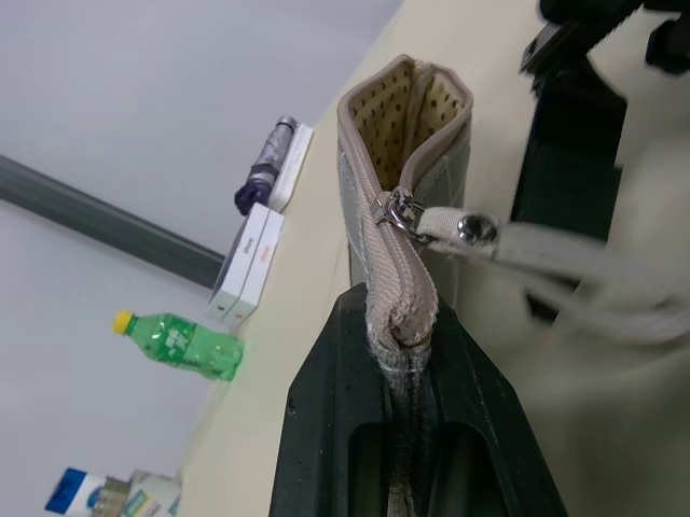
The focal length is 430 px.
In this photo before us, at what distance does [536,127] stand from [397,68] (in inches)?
2.74

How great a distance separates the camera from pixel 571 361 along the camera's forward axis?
0.131 m

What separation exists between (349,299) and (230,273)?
1.729ft

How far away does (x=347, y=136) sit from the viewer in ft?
0.417

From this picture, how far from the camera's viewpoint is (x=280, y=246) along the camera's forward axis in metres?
0.607

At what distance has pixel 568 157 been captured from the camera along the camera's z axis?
0.121 metres

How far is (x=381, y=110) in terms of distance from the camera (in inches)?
6.60

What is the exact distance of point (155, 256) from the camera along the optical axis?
0.931 meters

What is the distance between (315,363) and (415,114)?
0.466 ft

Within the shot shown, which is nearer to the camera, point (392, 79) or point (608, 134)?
point (608, 134)

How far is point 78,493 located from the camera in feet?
1.535

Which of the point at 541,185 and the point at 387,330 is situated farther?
the point at 541,185

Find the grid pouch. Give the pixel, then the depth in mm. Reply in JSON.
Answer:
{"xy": [415, 162], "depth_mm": 120}

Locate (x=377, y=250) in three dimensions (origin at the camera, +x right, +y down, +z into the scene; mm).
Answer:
(6, -2, 75)

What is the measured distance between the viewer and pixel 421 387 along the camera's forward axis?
0.207 feet

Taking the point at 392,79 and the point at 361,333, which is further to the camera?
the point at 392,79

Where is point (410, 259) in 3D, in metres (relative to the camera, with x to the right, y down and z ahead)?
(0.011, 0.000, 0.071)

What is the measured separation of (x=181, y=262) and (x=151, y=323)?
46.5 cm
